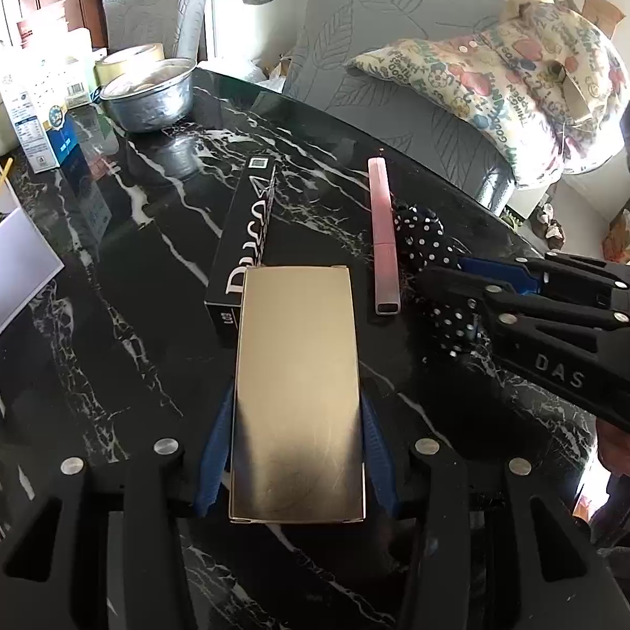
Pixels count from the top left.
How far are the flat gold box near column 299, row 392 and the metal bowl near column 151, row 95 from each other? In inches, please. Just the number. 10.5
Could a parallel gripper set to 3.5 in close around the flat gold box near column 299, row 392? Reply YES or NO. YES
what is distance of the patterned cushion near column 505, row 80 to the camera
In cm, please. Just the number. 22.9
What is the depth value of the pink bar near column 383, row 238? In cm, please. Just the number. 18.4
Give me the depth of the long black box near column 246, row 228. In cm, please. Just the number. 16.5
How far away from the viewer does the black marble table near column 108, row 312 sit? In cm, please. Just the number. 16.3
